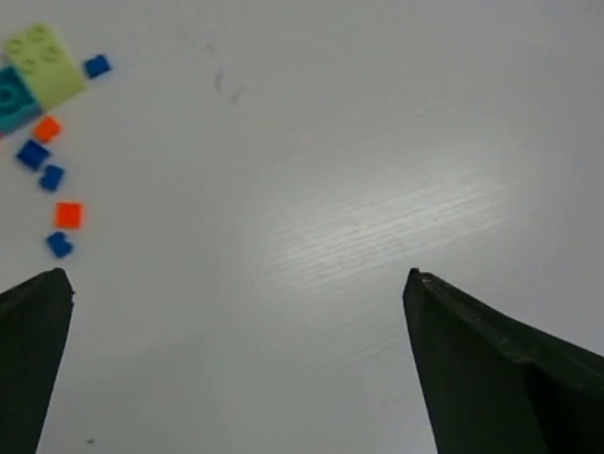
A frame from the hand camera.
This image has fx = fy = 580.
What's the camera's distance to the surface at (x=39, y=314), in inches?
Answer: Around 5.0 in.
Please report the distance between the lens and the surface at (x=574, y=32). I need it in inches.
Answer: I'd estimate 17.8 in.
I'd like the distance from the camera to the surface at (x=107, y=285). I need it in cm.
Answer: I'd estimate 36.7 cm.
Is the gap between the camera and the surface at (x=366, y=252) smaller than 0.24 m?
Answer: No
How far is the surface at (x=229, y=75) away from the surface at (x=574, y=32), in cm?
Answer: roughly 26.7 cm
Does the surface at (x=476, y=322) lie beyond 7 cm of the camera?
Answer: Yes
